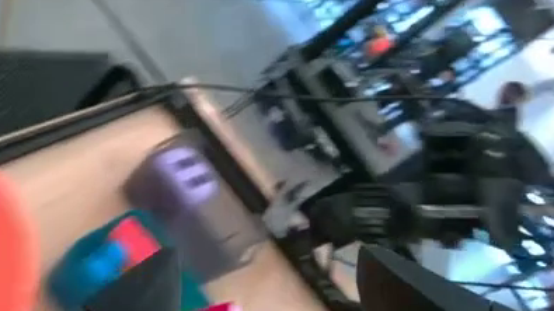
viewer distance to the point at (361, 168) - 114.1 centimeters
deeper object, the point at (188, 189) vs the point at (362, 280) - the point at (188, 189)
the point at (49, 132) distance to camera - 53.1 centimeters
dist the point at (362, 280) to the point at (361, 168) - 105.4 centimeters
